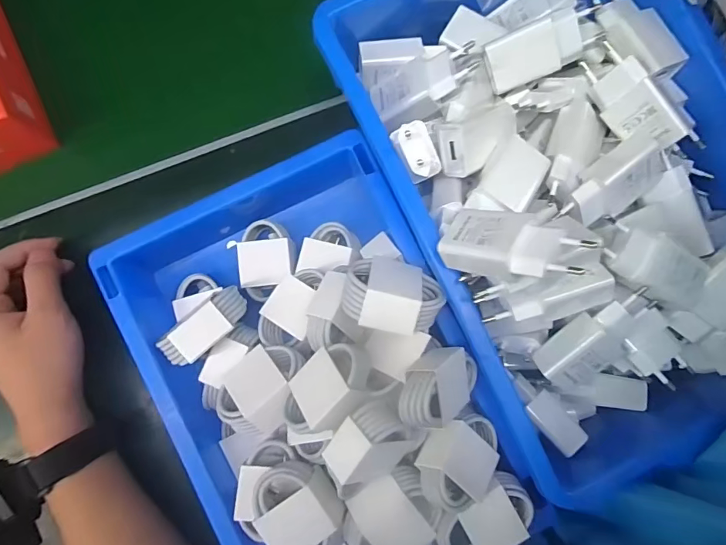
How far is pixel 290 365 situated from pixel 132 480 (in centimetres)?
17.1

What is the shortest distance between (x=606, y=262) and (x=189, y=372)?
11.53 inches

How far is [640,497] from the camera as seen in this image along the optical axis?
24.9 cm

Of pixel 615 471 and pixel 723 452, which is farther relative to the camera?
pixel 615 471

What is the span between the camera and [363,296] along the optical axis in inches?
10.82

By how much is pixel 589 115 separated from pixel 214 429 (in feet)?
1.154

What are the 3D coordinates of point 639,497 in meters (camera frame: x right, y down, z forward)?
(0.168, 0.137, 0.250)

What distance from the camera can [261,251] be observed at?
351 mm

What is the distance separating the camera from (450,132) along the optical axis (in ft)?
0.968

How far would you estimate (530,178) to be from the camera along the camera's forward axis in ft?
0.939

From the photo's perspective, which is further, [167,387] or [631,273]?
[167,387]

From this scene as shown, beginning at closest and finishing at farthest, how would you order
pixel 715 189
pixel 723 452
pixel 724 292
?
pixel 723 452 < pixel 724 292 < pixel 715 189

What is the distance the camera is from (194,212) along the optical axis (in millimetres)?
321

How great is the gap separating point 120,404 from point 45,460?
57mm

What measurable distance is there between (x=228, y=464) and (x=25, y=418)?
148mm

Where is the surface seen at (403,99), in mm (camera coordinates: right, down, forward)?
(31, -122, 319)

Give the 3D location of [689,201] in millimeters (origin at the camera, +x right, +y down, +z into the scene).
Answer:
(226, -49, 290)

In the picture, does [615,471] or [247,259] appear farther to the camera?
[247,259]

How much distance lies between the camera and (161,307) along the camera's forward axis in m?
0.347

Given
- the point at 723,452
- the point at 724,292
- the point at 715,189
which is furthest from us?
the point at 715,189

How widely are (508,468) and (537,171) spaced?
0.663 ft

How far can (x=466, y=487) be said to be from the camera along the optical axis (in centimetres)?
26.6

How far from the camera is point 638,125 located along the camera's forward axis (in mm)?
292
